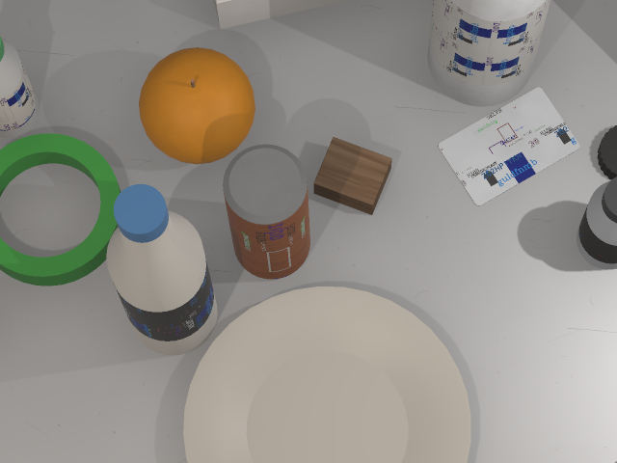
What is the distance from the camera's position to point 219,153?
1.29 metres

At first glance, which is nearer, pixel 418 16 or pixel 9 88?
pixel 9 88

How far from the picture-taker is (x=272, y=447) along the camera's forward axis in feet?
4.15

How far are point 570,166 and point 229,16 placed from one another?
0.26 metres

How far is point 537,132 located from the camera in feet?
4.37

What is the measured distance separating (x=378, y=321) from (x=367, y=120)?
15.1 centimetres

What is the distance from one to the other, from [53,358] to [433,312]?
10.27 inches

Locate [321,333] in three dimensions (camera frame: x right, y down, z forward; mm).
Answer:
(9, 69, 1283)

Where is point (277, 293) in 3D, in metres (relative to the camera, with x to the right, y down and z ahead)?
(-0.022, 0.043, 1.300)

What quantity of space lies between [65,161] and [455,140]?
27.4 centimetres

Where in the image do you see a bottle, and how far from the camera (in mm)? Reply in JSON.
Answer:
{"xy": [160, 273], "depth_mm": 1134}

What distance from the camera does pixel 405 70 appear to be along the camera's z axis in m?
1.35

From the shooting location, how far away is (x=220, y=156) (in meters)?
1.29

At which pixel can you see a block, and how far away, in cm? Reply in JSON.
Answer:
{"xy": [352, 176], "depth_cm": 130.0}

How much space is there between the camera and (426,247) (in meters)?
1.31

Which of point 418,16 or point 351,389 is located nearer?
point 351,389

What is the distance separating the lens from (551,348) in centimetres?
128.6

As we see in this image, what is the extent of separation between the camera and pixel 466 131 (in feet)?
4.37
